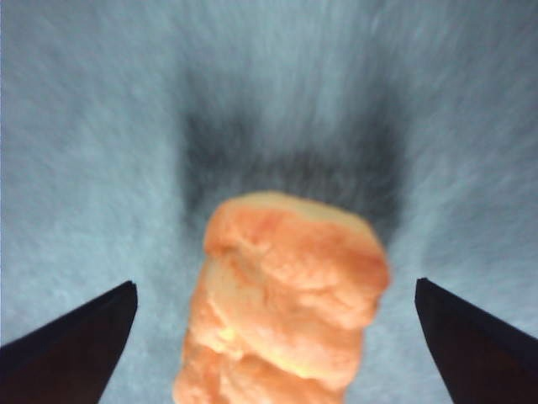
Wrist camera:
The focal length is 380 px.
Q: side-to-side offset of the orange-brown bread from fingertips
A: 0.4 cm right
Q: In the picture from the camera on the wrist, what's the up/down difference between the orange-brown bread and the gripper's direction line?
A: 1.3 cm up
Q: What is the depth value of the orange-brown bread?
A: 10.6 cm
